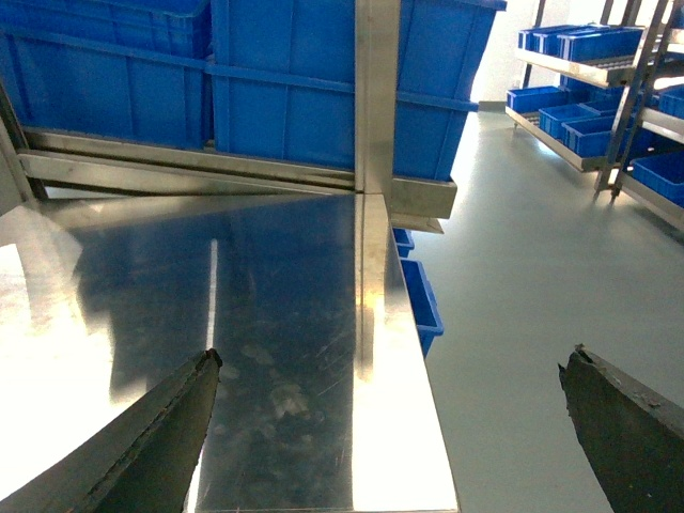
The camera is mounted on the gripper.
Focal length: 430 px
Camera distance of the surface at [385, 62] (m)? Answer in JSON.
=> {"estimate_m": 0.645}
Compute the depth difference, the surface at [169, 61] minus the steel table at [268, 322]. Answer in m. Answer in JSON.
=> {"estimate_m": 0.307}
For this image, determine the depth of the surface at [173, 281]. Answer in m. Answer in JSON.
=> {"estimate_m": 0.516}
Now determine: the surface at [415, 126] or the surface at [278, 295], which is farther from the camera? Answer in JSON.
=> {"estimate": "surface at [415, 126]"}
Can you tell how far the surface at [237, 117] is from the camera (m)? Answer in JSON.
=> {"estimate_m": 0.768}
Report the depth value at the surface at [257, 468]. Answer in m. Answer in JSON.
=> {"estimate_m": 0.303}
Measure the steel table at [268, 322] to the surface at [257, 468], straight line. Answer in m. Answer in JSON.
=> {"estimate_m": 0.171}
